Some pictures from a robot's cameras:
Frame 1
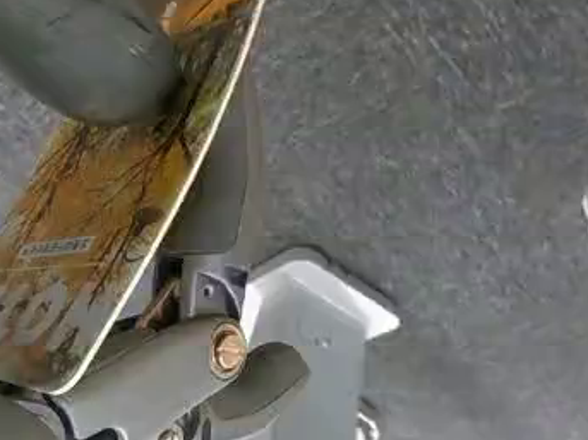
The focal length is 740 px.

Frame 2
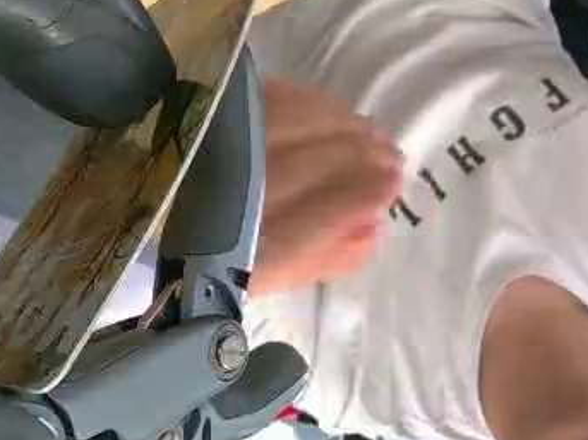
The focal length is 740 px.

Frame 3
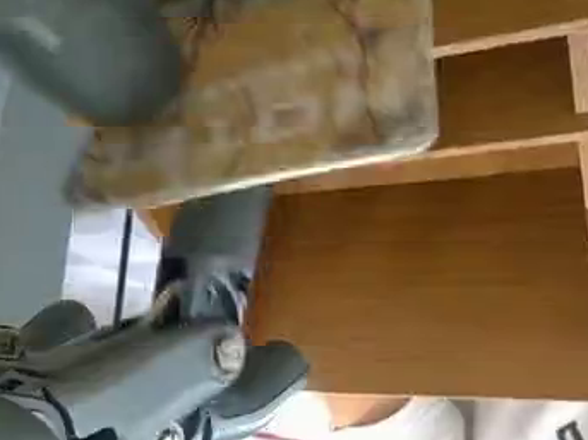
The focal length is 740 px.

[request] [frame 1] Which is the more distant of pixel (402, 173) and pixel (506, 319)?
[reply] pixel (506, 319)
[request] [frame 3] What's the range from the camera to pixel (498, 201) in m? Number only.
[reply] 0.2
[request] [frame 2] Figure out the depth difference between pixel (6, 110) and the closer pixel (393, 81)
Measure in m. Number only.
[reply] 1.0
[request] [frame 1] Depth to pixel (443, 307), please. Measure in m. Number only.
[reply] 1.4
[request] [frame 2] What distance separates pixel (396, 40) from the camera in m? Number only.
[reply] 0.7
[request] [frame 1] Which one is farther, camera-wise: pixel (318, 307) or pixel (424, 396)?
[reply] pixel (424, 396)
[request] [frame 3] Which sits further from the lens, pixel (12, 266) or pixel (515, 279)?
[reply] pixel (12, 266)
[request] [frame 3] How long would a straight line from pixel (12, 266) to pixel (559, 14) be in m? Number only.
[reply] 1.2
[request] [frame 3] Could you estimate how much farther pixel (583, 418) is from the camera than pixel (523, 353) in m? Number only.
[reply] 0.5
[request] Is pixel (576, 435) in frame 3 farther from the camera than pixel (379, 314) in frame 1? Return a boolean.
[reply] False
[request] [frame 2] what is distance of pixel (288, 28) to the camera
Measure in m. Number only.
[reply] 0.8
